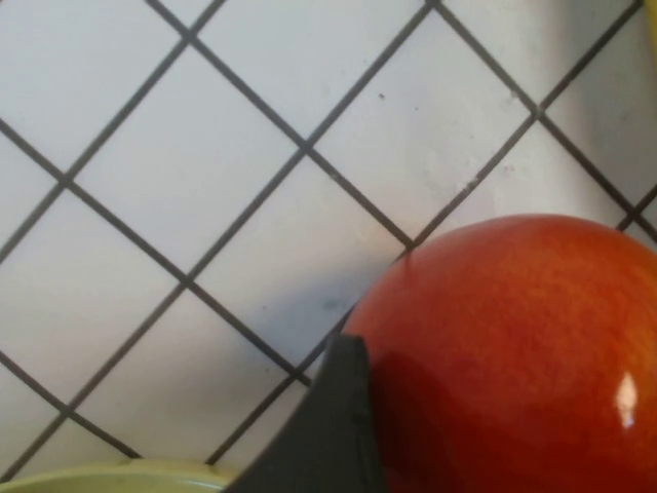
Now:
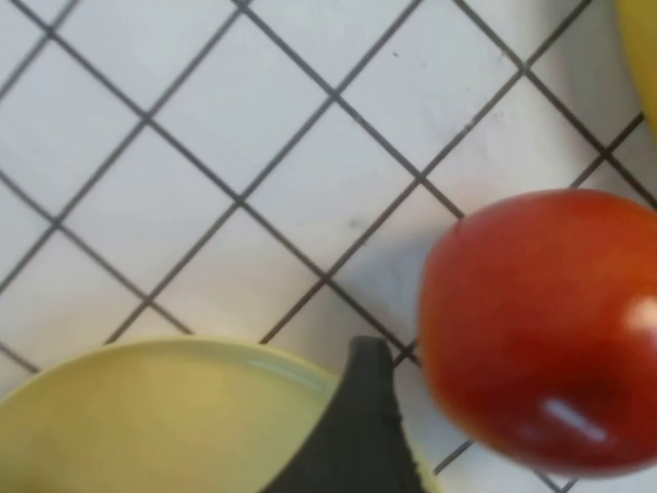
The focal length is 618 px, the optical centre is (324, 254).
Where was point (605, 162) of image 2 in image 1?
[633, 224]
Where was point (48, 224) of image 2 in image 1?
out of view
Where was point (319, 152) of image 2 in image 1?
[287, 218]
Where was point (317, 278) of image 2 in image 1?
[285, 374]
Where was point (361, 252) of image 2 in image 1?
hidden
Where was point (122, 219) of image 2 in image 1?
[31, 308]
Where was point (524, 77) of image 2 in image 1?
[537, 122]
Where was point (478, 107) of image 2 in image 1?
[484, 160]
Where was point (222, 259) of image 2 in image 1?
[165, 354]
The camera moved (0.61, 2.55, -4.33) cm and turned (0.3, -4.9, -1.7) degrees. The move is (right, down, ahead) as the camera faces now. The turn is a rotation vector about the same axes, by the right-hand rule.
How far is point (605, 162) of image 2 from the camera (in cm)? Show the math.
In image 1: (633, 224)
Lens distortion: small
With the camera's turn undone = (633, 224) rotated by (-0.3, 4.9, 1.7) degrees = (703, 236)
Disparity in x = 703 − 605 = 98 px
Pixels from centre = 703 − 324 = 379 px
Depth = (focal length × move right − pixels from centre × move ahead) / disparity = (618 × 0.61 − 379 × (-4.33)) / 98 = (376.98 − (-1641.07)) / 98 = 2018.05 / 98 = 20.6 cm
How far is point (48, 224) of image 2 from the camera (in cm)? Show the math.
In image 1: out of view, so can't triangulate
Estimated depth ≈ 21.7 cm
